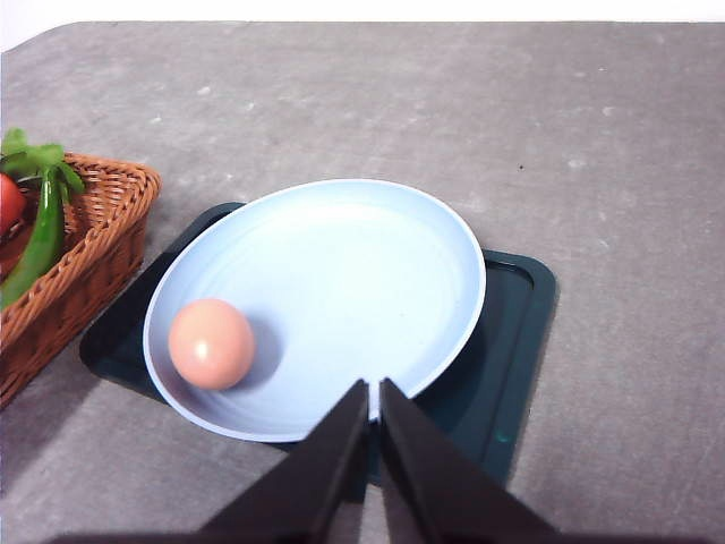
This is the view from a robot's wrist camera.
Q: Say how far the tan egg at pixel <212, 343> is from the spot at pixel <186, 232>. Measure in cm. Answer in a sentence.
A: It's about 15.4 centimeters.
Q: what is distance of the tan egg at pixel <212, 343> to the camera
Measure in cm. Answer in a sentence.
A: It's 26.0 centimeters away.
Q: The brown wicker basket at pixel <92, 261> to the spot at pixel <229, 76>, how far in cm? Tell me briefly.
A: Best guess: 36.2 centimeters.
